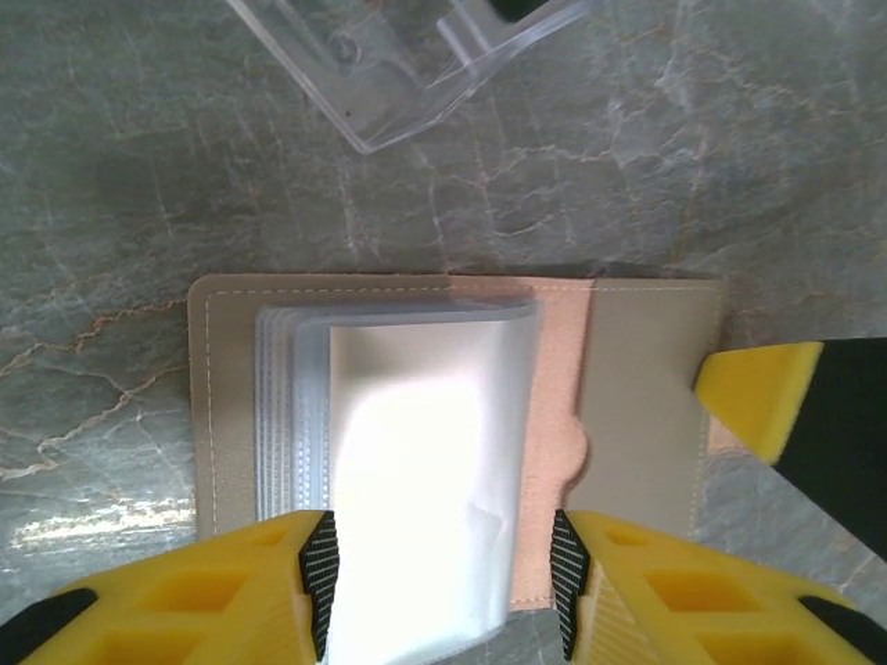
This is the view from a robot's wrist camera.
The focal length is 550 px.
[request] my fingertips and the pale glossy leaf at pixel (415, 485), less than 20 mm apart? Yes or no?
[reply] no
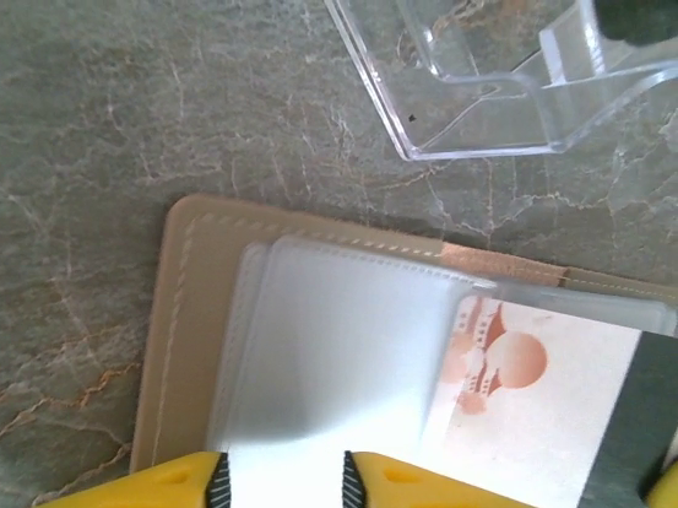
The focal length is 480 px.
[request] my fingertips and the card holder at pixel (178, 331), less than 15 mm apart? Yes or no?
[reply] no
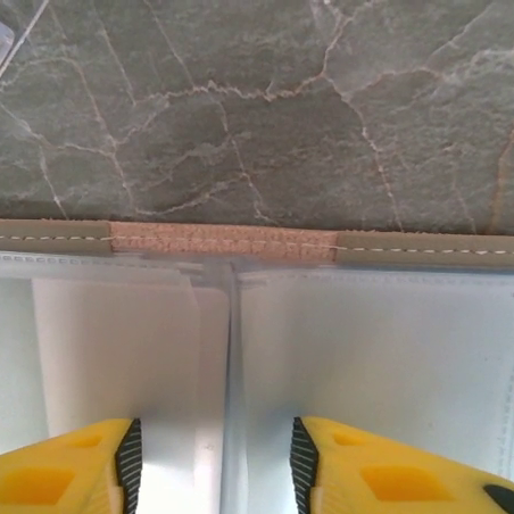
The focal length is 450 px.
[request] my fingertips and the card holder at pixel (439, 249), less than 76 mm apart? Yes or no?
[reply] yes
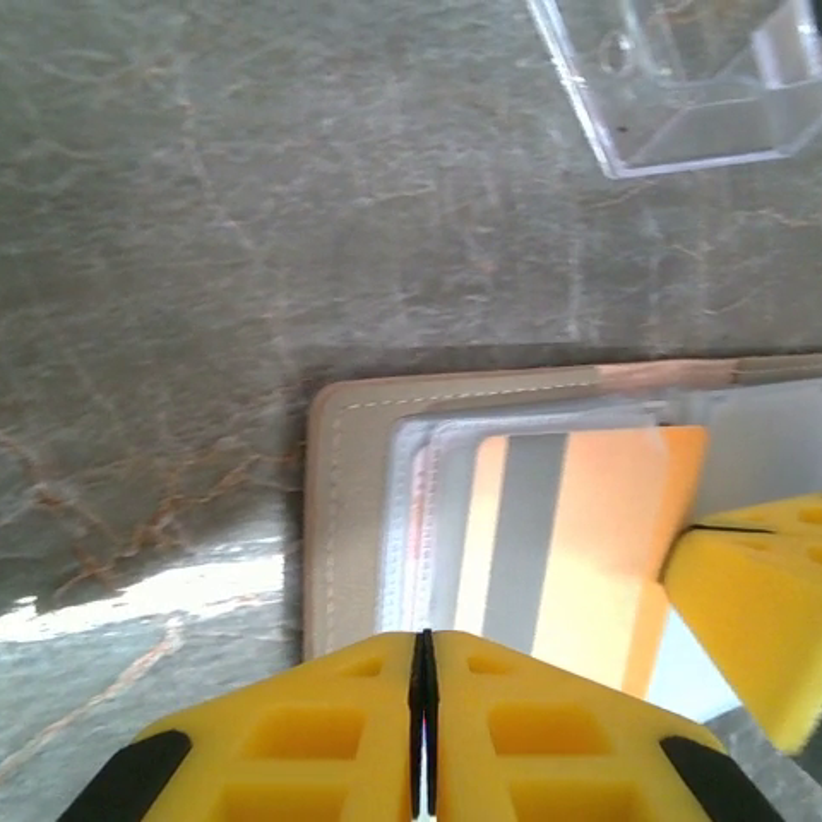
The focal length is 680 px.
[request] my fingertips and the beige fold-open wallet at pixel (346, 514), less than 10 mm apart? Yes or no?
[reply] no
